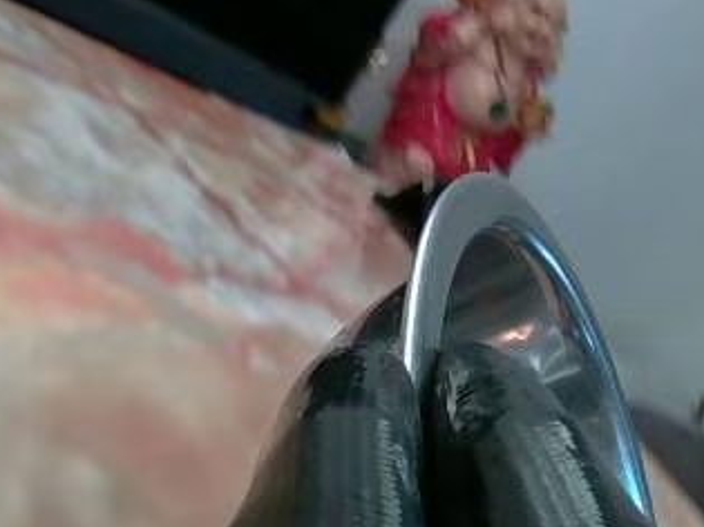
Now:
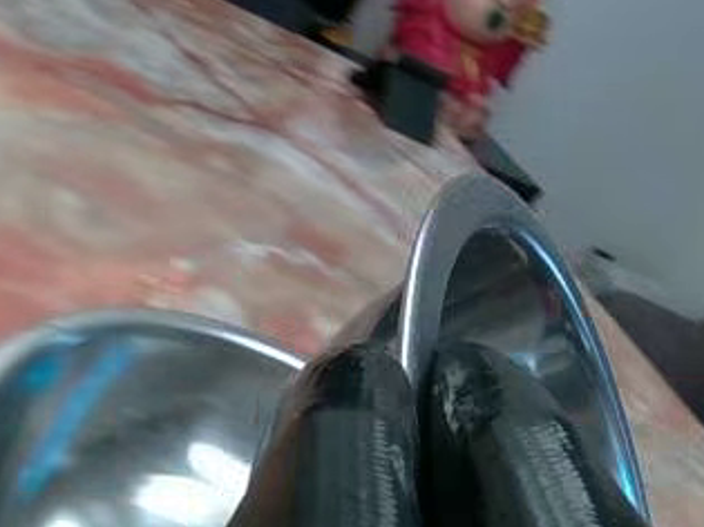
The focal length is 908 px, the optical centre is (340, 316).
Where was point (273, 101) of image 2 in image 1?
[307, 251]
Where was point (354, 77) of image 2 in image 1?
[381, 199]
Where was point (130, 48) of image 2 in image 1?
[145, 196]
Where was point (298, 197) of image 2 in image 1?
hidden
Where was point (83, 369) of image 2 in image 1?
out of view
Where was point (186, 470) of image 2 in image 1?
out of view
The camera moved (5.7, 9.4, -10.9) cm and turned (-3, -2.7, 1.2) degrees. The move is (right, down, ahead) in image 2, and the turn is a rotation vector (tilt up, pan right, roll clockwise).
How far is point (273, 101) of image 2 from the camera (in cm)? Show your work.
In image 1: (307, 251)
Lens distortion: small
Corrected for the turn = (307, 251) rotated by (3, 2.7, -1.2) degrees = (348, 203)
Disparity in y = 203 - 101 = 102 px
Pixels from centre = 203 - 316 = -113 px
Depth = (focal length · move down - pixels from centre · move ahead) / disparity = (908 · 9.4 - (-113) · (-10.9)) / 102 = (8535.2 - 1231.7) / 102 = 7303.5 / 102 = 71.6 cm
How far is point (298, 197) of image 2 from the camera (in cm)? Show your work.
In image 1: hidden, so can't triangulate
Estimated depth ≈ 57.3 cm
